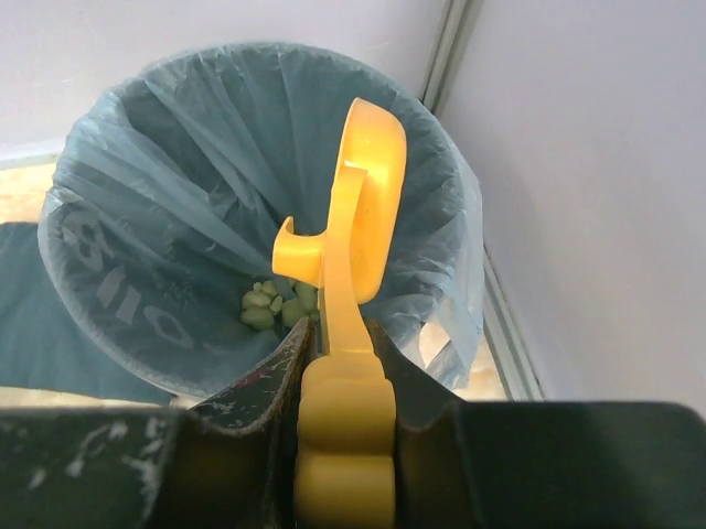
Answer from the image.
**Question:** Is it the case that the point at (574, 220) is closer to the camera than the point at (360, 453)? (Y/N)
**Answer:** N

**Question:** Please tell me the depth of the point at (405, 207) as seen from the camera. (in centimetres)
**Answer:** ~32.2 cm

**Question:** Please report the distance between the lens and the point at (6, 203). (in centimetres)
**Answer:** ~53.0 cm

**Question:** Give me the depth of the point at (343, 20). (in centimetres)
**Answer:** ~50.9 cm

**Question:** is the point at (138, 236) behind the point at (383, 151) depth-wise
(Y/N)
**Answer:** Y

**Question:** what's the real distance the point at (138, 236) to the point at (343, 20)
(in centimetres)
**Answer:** ~37.4 cm

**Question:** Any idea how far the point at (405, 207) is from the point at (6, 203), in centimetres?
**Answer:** ~51.5 cm

